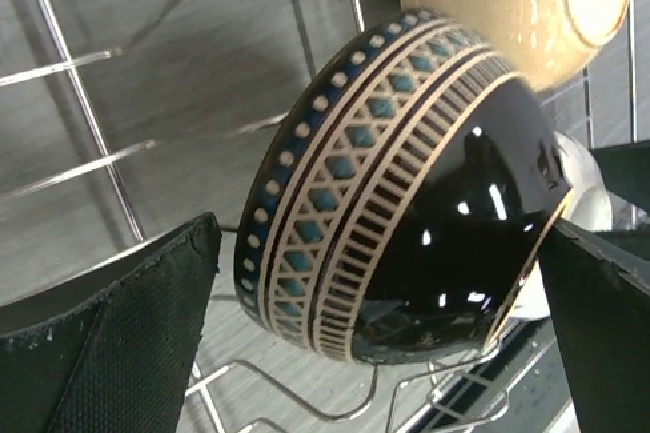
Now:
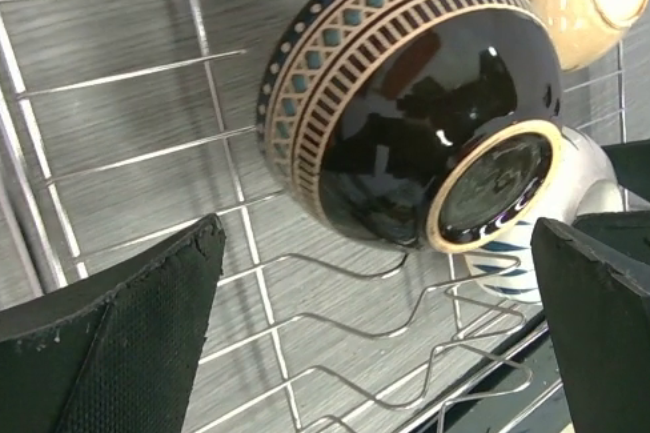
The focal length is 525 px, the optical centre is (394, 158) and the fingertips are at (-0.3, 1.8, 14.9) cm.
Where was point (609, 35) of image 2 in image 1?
[585, 53]
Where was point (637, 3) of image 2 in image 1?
[615, 17]
